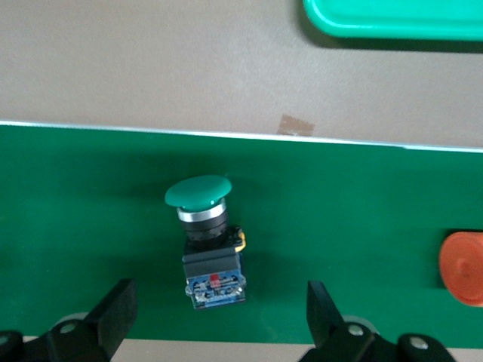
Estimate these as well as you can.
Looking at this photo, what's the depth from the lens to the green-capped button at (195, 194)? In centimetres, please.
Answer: Its depth is about 17.3 centimetres.
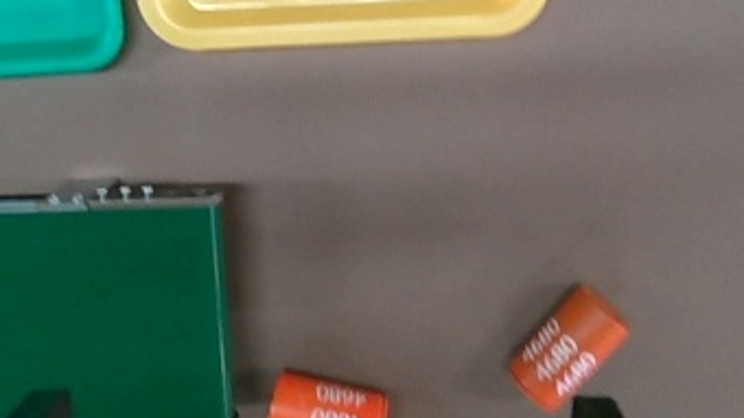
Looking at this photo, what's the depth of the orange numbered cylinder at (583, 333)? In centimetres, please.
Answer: Its depth is about 57.2 centimetres.
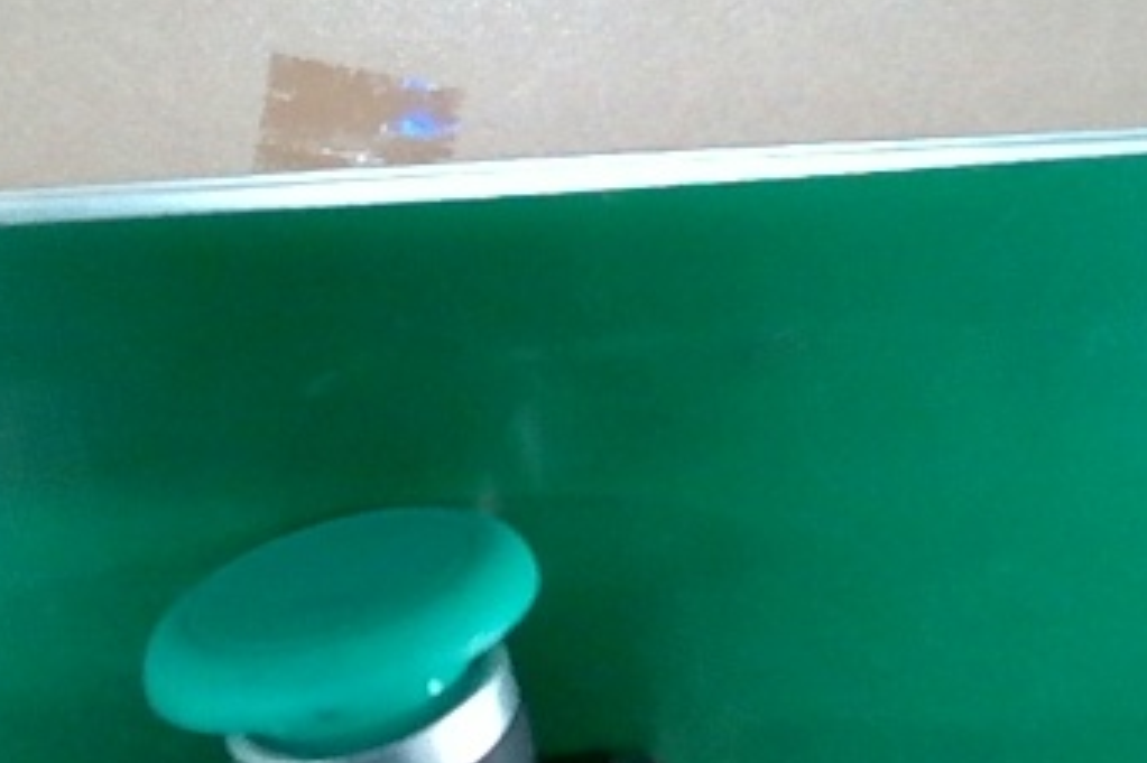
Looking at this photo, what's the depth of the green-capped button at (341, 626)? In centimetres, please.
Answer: Its depth is about 12.4 centimetres.
